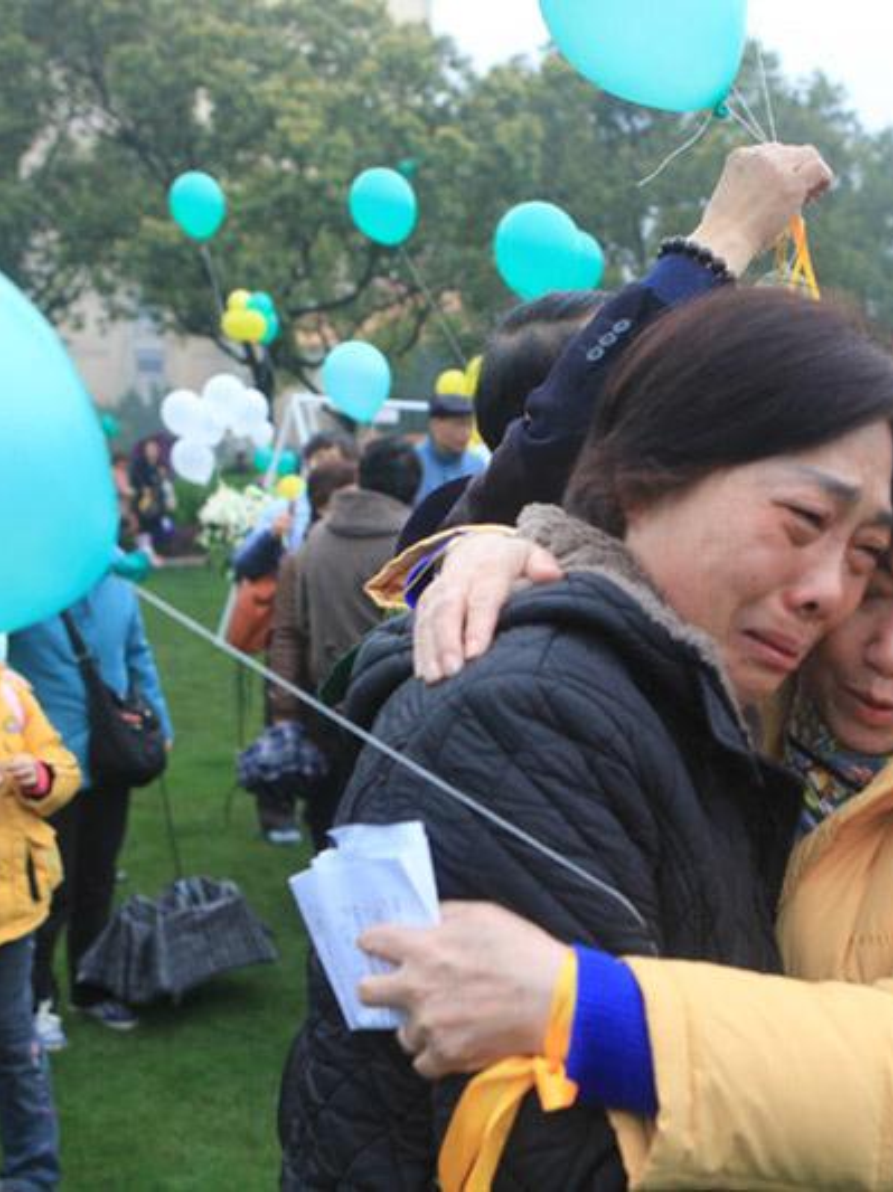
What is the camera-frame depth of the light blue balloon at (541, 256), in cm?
432.2
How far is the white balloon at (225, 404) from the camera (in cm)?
976.2
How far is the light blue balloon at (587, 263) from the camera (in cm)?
437.1
